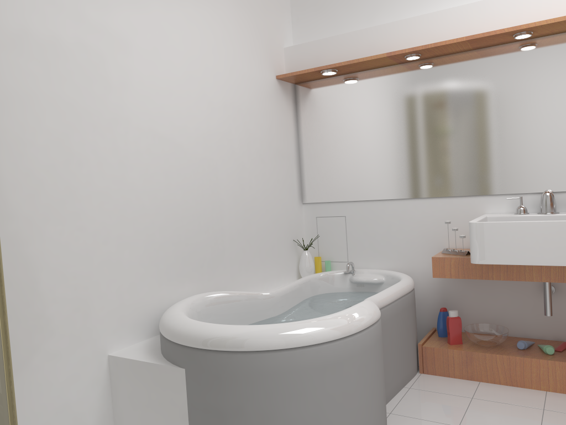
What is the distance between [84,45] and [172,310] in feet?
3.97

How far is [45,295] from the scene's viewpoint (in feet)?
6.26

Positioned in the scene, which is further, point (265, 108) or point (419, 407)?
point (265, 108)

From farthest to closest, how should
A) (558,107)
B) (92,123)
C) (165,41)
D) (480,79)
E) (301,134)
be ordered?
(301,134)
(480,79)
(558,107)
(165,41)
(92,123)

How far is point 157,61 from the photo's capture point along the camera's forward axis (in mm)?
2454

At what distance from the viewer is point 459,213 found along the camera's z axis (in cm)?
311

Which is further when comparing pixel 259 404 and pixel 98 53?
pixel 98 53

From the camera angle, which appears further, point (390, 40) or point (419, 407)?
point (390, 40)

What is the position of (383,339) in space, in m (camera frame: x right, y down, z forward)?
(0.53, 0.66, 2.56)

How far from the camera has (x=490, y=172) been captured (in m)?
2.99

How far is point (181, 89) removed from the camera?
2599 mm

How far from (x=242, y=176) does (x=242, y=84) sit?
22.9 inches

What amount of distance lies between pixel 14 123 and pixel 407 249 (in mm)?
2431

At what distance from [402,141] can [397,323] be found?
1.22 m

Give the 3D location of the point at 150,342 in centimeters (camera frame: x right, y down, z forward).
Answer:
(-62, 61, 229)

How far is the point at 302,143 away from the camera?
3.64 meters

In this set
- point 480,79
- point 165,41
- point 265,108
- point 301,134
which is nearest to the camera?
point 165,41

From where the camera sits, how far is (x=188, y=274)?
2600 millimetres

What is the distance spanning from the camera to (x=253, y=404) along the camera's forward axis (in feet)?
5.90

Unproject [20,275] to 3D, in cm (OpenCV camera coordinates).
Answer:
(-98, 23, 183)

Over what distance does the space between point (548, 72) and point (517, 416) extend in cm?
187

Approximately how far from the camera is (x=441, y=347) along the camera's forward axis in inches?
114

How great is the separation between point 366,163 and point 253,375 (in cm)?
198
